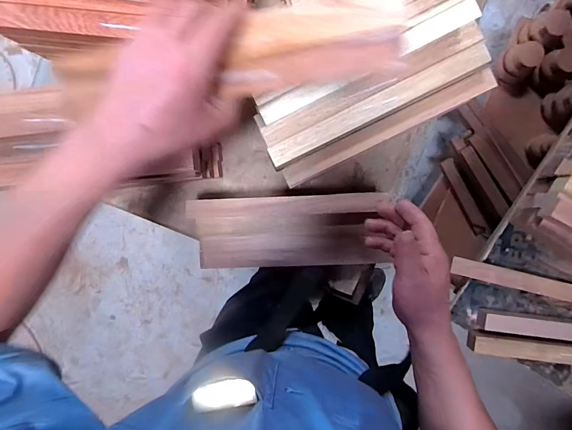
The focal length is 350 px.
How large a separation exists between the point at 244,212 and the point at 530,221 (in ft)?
1.508

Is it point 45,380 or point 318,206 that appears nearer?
point 45,380

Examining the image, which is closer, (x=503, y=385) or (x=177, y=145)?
(x=177, y=145)

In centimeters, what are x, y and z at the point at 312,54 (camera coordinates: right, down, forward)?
(2.2, -13.3, 28.3)

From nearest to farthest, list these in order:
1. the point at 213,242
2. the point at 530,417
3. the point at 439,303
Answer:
the point at 439,303
the point at 213,242
the point at 530,417

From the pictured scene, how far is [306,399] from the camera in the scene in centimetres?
31.2

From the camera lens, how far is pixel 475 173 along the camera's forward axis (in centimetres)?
101.5

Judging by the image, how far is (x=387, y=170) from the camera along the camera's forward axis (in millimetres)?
621

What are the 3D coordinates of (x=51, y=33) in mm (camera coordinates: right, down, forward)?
(-307, -237, 446)

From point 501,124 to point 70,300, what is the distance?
5.769 feet

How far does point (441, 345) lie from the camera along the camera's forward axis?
1.167 feet

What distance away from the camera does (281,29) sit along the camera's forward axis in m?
0.275

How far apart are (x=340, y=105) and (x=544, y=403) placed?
1.385 metres

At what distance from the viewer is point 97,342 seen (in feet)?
4.609

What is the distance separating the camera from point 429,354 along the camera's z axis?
0.360m

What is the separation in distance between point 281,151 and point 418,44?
23.6 centimetres

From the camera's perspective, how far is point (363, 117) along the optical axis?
0.484 m

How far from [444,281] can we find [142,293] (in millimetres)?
1320

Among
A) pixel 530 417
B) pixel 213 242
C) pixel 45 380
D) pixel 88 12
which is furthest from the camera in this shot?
pixel 530 417

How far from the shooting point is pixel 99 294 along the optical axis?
1.406 metres

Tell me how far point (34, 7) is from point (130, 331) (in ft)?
4.124

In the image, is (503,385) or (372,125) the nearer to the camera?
(372,125)

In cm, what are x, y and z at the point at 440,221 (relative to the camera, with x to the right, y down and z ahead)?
(51.8, 2.2, 116.0)
